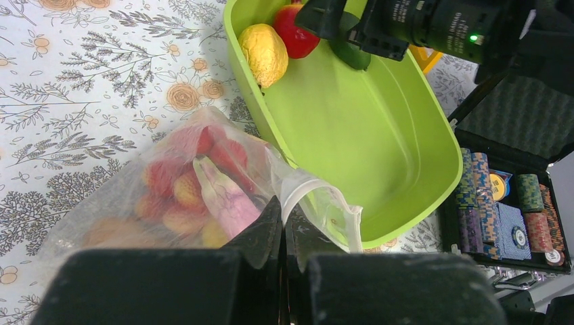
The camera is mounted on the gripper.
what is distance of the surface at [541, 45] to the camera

7.4 inches.

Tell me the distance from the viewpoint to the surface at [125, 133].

12.9 inches.

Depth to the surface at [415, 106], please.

18.3 inches.

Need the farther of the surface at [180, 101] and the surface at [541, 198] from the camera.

The surface at [541, 198].

